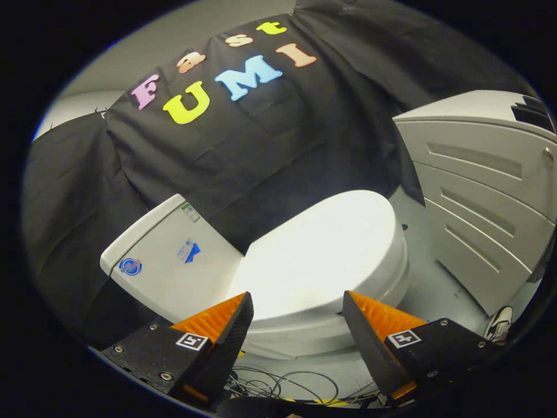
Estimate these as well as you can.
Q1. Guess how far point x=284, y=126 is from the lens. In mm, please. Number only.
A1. 933

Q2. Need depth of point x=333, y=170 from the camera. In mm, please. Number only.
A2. 992

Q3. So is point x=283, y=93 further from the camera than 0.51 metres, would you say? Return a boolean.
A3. True

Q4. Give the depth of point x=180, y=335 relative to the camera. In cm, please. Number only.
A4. 6.7

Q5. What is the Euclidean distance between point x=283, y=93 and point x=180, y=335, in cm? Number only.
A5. 115.2

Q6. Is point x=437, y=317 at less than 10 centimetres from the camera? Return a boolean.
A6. False

